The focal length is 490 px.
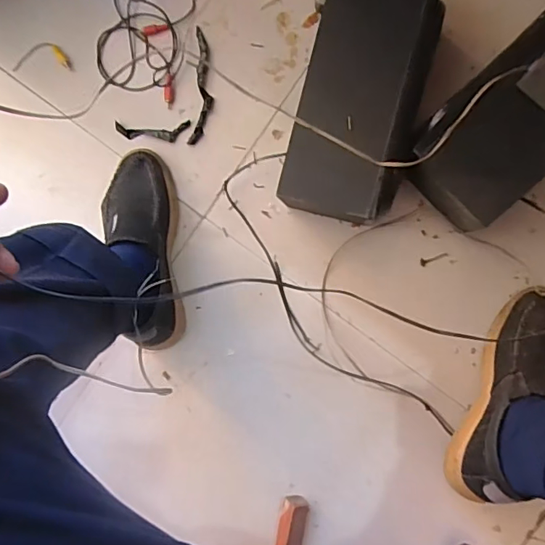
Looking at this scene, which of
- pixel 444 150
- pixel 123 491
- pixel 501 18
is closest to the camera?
pixel 444 150

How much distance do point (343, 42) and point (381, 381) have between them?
1.385 feet

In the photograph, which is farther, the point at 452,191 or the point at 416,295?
the point at 416,295

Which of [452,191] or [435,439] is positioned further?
[435,439]

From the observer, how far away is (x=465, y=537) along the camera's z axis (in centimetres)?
65.1

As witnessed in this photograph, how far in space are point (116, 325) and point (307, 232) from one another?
0.918 ft

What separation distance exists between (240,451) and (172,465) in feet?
0.350

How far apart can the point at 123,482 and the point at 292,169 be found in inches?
20.88

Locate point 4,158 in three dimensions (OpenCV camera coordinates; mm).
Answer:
(-383, -162, 706)

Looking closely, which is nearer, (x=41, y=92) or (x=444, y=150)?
(x=444, y=150)

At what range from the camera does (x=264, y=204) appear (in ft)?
2.221

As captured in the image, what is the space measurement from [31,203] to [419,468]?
0.657 m

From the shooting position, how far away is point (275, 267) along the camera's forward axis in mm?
672

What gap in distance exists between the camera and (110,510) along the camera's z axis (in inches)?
13.53

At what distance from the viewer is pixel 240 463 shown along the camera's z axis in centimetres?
69.9

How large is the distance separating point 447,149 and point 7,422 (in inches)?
18.44

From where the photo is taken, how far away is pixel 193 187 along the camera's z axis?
68.7 cm

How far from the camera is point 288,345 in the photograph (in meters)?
0.681

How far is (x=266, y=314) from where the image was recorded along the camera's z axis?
0.680 metres

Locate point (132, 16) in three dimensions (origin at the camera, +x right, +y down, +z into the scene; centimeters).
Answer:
(-19.1, -34.7, 67.2)

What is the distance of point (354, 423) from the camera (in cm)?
67.4

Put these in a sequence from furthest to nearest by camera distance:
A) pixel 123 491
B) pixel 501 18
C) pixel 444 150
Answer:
pixel 123 491 > pixel 501 18 > pixel 444 150

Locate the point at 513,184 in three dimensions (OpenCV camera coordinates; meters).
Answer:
(0.257, -0.095, 0.529)
